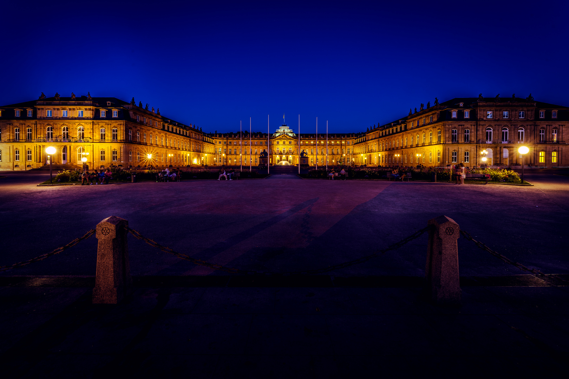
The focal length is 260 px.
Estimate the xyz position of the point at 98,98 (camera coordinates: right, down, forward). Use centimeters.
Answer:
(-3938, -1930, 5494)

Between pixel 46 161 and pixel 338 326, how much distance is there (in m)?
66.0

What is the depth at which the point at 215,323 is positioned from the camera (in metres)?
3.23

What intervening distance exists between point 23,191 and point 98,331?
65.3 ft

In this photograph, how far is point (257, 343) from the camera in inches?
113

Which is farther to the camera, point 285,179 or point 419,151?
point 419,151

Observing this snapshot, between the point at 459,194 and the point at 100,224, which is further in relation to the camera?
the point at 459,194

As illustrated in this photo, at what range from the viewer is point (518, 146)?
4922 centimetres

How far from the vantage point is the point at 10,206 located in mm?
11328

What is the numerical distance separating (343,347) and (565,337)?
2584mm

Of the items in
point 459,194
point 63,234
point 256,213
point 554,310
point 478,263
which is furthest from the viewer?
point 459,194

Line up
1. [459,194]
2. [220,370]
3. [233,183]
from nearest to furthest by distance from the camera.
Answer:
[220,370]
[459,194]
[233,183]

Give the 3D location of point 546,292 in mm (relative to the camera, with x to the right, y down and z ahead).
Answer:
(4011, 1574, 3975)

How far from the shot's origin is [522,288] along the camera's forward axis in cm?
409

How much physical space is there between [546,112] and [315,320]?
70.6 metres

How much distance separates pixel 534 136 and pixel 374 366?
67701 mm

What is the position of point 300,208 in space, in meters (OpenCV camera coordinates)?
(0.67, 0.80, 10.70)

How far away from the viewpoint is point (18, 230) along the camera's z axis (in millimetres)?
7367

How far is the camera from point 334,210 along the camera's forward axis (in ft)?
33.7

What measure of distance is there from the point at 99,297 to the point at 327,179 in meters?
27.3

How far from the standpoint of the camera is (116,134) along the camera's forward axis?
166 feet

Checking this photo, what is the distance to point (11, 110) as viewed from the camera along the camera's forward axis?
49812 millimetres

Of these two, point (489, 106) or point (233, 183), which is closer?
point (233, 183)
